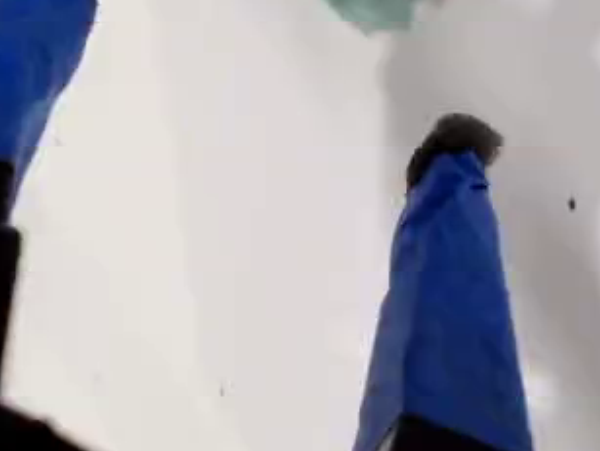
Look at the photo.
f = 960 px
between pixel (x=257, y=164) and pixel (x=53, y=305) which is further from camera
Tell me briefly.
pixel (x=53, y=305)
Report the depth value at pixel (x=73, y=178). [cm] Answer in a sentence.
Its depth is about 33.3 centimetres.
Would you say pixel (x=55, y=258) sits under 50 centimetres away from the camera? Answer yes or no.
yes
